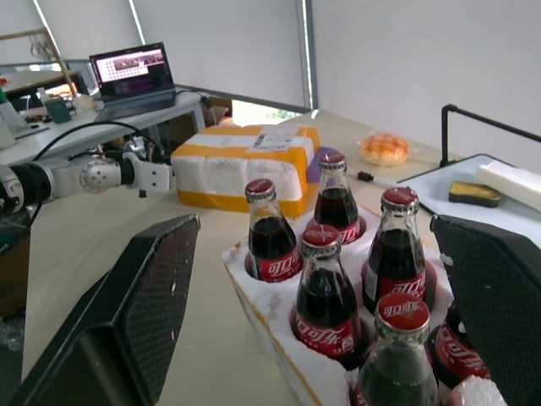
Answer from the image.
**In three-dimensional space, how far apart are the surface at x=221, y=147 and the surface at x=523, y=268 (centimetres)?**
about 53.4 centimetres

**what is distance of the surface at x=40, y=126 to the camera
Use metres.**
about 1.369 metres

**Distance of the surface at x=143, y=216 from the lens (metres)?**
about 0.601 metres

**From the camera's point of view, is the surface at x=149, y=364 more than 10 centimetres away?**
no

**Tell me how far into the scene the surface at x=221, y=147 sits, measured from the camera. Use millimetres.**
about 573 millimetres

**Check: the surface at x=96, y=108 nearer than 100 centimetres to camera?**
no

